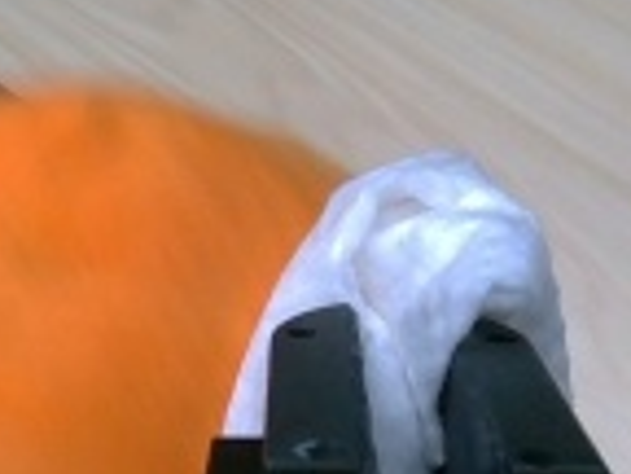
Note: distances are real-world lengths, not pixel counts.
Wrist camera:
Give me the direct distance from the spot at pixel (514, 129) to the spot at pixel (32, 125). Roughly is fine.

19cm

Give me the direct distance from the spot at pixel (72, 274) to the spot at pixel (216, 173). Roughly is fine.

3cm

Give me the direct distance from the spot at pixel (37, 120) to the spot at pixel (146, 28). Roughly is fine.

24cm

